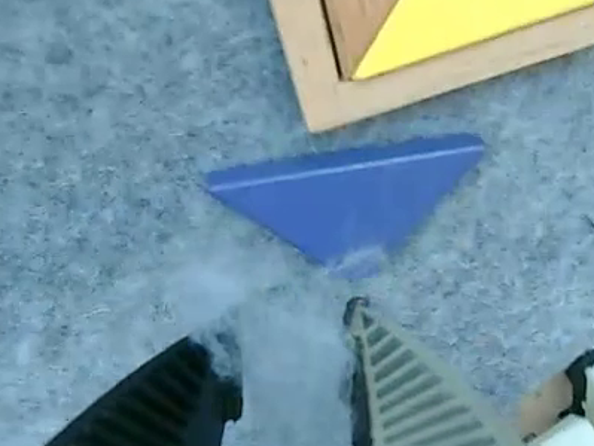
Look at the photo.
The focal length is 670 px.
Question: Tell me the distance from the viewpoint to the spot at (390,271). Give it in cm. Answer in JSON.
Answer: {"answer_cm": 17.8}

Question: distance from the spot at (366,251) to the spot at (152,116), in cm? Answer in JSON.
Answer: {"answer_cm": 6.1}

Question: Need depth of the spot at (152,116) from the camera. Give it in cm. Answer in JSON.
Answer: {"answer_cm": 14.9}

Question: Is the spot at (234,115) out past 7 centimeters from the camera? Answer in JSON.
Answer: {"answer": true}

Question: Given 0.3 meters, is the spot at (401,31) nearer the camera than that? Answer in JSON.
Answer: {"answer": true}

